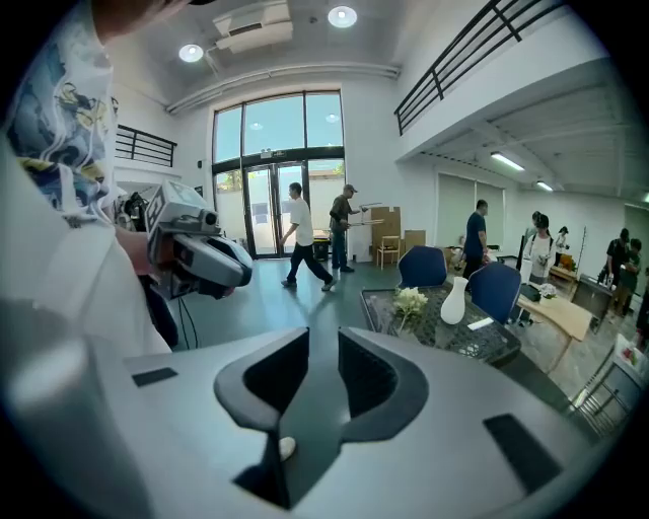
| range to point (449,213) (m) | 3.4 |
| distance camera to the flowers near (410,300) (m) | 0.6 |
| closer to camera (point (405,313) vs point (361,312)) | point (405,313) |
